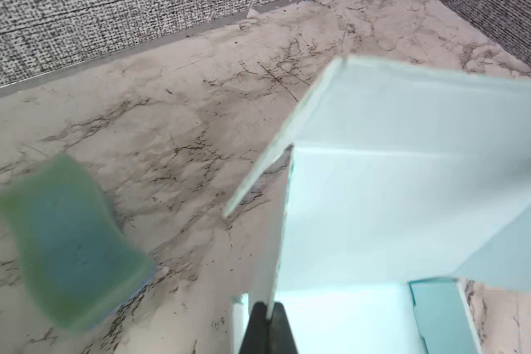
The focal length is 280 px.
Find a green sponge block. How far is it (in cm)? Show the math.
Location: (84, 272)
Edges: (20, 179), (114, 309)
Size in the image = √((114 - 20)² + (309 - 179)²) = 160 px
True size ≈ 11.0 cm
Distance = focal length · true size / size in the image = 280 · 11.0 / 160 = 19.2 cm
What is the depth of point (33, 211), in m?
0.19
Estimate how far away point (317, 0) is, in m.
0.43
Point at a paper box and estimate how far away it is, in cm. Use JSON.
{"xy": [442, 184], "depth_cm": 12.0}
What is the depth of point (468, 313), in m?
0.19
